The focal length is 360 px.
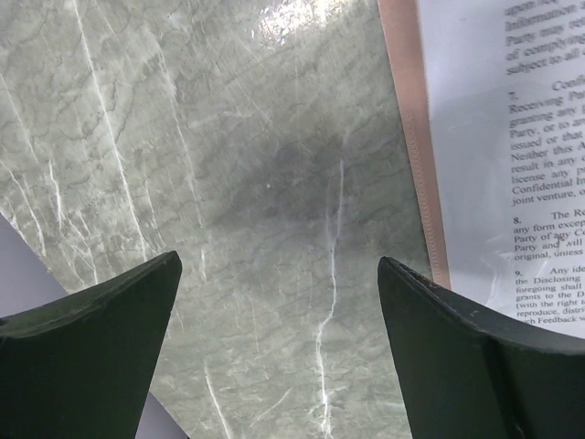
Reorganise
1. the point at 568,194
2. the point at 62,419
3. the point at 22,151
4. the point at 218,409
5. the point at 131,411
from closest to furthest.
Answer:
the point at 62,419 < the point at 131,411 < the point at 568,194 < the point at 22,151 < the point at 218,409

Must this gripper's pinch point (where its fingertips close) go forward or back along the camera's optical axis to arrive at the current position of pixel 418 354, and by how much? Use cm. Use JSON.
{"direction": "back", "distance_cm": 4.6}

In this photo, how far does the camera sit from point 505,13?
4.25 inches

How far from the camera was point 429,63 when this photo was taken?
0.392 feet

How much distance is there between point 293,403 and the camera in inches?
9.10

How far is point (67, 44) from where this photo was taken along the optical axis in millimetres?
148

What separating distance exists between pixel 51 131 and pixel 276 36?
0.401 feet

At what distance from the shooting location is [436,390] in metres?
0.090

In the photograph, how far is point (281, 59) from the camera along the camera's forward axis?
0.131 metres

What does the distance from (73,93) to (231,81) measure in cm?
7.7

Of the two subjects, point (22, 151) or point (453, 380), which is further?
point (22, 151)

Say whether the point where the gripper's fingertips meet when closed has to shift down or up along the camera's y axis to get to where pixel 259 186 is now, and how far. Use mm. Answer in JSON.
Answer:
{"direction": "up", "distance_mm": 33}

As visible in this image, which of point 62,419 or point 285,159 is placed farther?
point 285,159

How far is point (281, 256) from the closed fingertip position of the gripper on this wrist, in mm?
26

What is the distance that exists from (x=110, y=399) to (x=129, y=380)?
10 mm

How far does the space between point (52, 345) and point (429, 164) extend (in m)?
0.128

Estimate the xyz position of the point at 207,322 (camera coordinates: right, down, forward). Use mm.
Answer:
(-50, 60, 213)

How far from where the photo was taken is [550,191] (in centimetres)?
12.9

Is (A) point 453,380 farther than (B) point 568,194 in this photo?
No

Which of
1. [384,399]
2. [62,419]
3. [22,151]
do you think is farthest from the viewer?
[384,399]

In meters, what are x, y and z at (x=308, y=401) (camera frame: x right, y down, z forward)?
(0.011, 0.114, 0.226)

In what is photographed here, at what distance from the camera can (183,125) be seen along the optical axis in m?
0.154

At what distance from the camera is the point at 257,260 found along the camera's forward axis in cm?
18.0

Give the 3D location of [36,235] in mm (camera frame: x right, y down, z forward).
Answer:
(-153, 8, 213)

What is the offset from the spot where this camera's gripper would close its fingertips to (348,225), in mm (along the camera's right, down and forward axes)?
(31, -16, 8)

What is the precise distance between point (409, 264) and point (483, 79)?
0.079 meters
